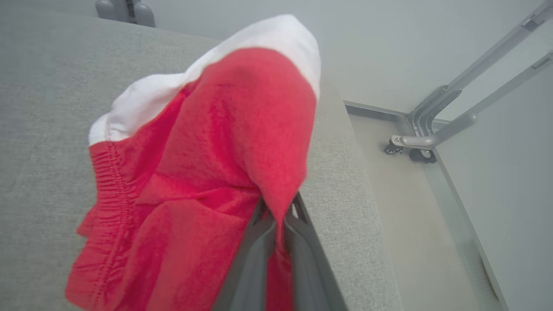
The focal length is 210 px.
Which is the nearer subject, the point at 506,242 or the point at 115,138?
the point at 115,138

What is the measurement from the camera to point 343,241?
0.650ft

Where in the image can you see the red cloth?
(207, 172)

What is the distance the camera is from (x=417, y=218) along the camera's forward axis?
0.710 meters

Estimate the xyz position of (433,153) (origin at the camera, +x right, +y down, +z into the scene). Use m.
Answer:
(0.616, -0.076, 0.816)

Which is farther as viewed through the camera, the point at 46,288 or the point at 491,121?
the point at 491,121

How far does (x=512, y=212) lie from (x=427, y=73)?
48.6cm

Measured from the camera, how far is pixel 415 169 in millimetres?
818

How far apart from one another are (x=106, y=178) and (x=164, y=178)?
0.124ft

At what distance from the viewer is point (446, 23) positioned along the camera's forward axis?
549mm

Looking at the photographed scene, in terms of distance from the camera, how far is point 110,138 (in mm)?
117

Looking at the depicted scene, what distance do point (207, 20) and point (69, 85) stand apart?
43.8 cm

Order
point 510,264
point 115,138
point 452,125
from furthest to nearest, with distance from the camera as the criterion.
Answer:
point 452,125
point 510,264
point 115,138

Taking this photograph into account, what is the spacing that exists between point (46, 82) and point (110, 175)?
154 mm

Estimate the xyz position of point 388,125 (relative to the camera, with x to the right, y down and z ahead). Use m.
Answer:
(0.479, -0.199, 0.895)

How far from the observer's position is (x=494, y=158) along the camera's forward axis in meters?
0.607

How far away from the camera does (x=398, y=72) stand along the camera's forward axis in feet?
2.252

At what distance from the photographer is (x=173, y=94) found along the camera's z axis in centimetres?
10.9
